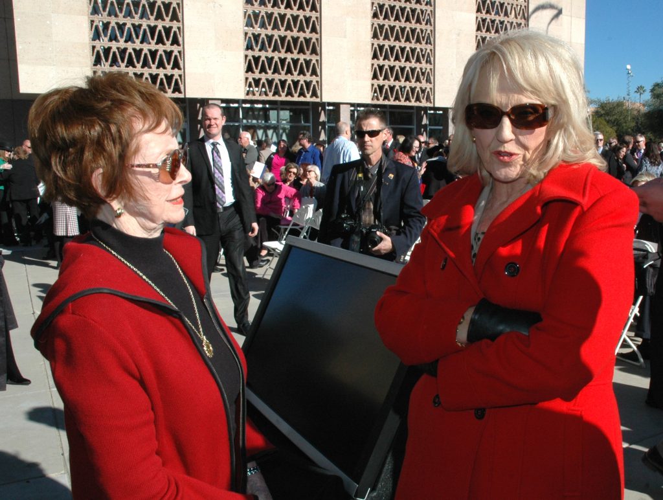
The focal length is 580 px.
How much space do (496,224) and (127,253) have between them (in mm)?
977

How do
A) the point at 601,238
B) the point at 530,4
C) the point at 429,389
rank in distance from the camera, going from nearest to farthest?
the point at 601,238
the point at 429,389
the point at 530,4

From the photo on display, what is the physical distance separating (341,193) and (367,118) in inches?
28.8

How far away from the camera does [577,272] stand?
50.9 inches

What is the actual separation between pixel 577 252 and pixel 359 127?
364cm

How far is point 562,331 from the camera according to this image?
1286 mm

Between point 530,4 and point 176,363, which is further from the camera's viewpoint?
point 530,4

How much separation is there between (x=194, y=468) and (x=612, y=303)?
1082 millimetres

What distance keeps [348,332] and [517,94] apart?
893mm

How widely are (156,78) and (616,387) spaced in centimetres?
1798

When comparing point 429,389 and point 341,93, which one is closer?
point 429,389

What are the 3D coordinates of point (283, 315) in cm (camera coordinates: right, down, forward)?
(-18, 24, 219)

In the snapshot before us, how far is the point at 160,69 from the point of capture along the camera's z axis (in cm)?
1905

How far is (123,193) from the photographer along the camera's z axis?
1.60 m

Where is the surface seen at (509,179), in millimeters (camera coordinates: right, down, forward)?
(467, -186, 1529)

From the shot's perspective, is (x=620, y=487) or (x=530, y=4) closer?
(x=620, y=487)

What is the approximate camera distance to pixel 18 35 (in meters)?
17.2

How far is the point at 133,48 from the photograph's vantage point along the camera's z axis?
1906 centimetres

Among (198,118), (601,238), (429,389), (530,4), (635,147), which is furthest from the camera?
(530,4)

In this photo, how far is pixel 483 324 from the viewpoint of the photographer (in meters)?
1.39

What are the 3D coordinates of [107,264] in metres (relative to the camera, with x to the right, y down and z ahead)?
(-0.57, 0.04, 1.47)

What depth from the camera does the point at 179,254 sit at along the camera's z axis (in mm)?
1770

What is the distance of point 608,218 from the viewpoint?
4.36 feet
